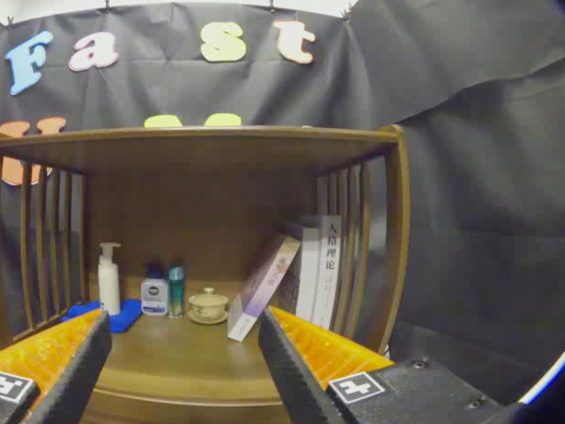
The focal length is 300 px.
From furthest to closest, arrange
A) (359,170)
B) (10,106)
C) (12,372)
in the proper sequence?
(10,106) > (359,170) > (12,372)

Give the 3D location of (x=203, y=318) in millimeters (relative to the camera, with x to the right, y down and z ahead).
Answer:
(-149, 255, 563)

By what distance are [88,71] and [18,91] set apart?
1.087ft

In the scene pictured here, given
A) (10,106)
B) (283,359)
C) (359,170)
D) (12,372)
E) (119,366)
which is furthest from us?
(10,106)

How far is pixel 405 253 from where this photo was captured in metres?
0.344

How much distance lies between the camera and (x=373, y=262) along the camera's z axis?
1048 millimetres

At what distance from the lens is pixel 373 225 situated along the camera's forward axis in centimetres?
103.6

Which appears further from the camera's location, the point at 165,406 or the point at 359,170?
the point at 359,170

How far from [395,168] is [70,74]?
1200 mm

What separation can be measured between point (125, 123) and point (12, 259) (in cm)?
77.6

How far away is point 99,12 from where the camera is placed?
845 mm

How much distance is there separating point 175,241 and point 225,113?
616 millimetres

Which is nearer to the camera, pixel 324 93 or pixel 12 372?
pixel 12 372

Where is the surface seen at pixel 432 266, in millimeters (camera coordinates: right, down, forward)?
(495, 198, 839)

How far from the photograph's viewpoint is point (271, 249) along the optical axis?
0.574 metres

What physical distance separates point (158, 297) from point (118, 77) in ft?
3.040

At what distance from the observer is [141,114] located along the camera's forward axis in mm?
921

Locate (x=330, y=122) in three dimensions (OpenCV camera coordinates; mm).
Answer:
(206, -392, 1114)

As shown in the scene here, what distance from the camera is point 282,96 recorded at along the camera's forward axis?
1057 mm

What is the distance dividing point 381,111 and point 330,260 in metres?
0.832

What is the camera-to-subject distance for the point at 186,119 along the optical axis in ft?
3.172

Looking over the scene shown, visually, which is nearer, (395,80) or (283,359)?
(283,359)

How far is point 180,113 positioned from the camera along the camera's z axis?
960 mm
